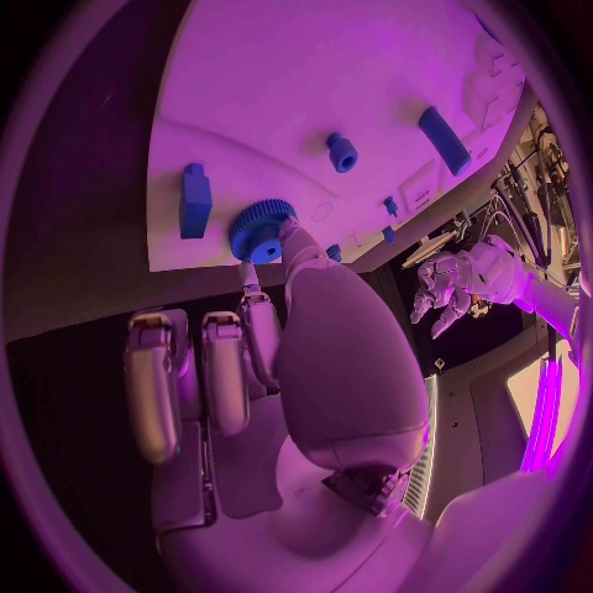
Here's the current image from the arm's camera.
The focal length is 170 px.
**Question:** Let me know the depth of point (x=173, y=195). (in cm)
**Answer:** 8 cm

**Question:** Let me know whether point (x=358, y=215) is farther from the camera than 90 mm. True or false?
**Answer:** true

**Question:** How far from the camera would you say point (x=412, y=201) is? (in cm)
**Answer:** 19 cm

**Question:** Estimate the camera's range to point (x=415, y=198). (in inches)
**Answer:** 7 in

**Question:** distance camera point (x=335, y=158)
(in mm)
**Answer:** 69 mm

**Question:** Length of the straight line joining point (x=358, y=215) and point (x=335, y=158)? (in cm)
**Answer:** 14 cm

